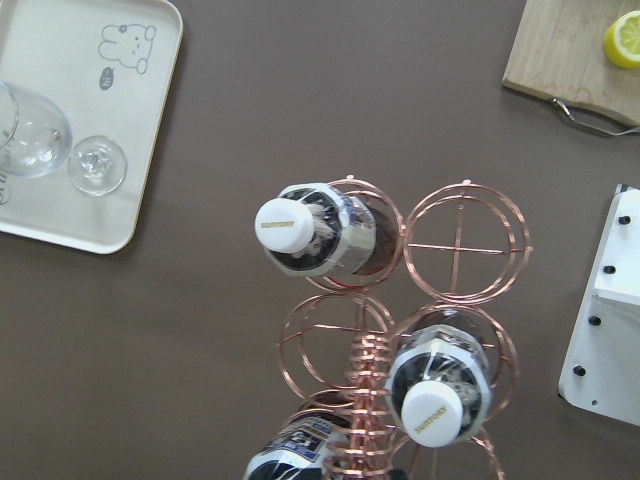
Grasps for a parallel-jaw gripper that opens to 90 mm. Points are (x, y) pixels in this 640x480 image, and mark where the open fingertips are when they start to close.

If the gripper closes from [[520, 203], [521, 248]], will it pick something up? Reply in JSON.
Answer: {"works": false, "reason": "finger_hits_object"}

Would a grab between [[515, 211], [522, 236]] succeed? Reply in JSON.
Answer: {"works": false, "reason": "too_narrow"}

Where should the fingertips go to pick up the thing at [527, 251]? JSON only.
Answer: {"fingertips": [[507, 226], [529, 217]]}

